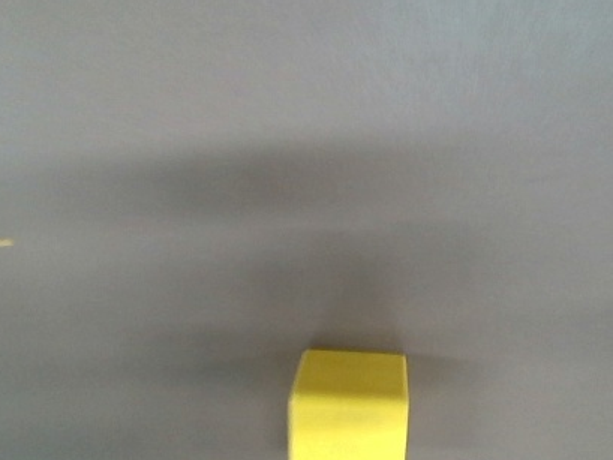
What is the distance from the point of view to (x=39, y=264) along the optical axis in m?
0.29

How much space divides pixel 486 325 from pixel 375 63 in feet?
0.42

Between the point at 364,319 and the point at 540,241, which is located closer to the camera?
the point at 540,241

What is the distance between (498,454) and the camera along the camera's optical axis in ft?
0.93

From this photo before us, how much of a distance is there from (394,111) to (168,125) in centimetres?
10.1

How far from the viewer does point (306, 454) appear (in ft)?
0.78

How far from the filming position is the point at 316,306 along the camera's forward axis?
0.28m

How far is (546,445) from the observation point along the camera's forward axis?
0.28 meters

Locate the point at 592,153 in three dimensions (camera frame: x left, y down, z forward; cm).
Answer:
(-12.1, -3.2, 24.1)

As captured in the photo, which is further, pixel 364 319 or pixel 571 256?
pixel 364 319

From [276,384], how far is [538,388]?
0.422 ft

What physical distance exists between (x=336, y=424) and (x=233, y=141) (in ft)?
0.43

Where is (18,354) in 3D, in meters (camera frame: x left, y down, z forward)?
(0.152, 0.066, 0.308)

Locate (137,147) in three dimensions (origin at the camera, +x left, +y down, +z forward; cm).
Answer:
(7.7, -3.7, 27.0)

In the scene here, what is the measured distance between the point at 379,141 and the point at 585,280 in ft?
0.37

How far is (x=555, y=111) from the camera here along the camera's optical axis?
23.9cm

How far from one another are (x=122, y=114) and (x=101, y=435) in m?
0.17

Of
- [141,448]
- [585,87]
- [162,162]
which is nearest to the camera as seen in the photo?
[585,87]

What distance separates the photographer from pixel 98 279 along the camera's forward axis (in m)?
0.29

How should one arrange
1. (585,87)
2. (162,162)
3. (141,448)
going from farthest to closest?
(141,448)
(162,162)
(585,87)

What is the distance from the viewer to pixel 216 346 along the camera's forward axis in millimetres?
290

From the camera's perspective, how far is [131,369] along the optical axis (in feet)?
0.98

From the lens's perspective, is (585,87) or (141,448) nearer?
(585,87)
